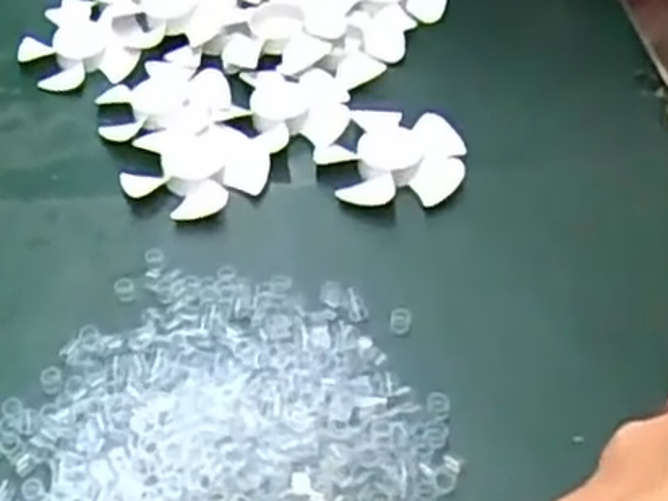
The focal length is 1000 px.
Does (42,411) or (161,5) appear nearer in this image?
(42,411)

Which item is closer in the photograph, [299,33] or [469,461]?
[469,461]

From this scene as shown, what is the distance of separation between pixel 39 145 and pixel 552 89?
0.900 ft

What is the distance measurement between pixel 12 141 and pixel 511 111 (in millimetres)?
263

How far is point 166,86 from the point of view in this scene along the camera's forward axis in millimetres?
529

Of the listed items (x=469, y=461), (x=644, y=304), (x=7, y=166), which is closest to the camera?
(x=469, y=461)

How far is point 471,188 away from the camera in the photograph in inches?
19.23

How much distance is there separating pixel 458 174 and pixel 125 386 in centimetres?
19.0

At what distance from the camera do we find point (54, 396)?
0.40 meters

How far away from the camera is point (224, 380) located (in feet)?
1.32

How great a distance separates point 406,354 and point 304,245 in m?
0.07

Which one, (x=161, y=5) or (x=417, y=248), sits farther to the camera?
(x=161, y=5)

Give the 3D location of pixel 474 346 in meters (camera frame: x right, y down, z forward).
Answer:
(0.058, 0.040, 0.436)

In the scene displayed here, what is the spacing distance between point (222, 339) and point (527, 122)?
8.15 inches

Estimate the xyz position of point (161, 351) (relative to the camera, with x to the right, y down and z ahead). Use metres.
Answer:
(-0.072, 0.042, 0.416)

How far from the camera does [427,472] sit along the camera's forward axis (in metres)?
0.39

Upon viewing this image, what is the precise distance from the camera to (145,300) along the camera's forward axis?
439 millimetres

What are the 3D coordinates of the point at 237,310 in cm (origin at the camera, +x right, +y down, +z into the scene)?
(-4.2, 2.6, 43.6)

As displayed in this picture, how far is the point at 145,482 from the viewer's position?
1.203 ft

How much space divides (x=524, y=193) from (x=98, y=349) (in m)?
0.22

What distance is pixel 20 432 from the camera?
15.43 inches

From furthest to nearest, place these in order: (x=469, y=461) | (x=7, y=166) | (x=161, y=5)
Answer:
(x=161, y=5)
(x=7, y=166)
(x=469, y=461)

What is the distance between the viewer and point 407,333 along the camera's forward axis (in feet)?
1.43
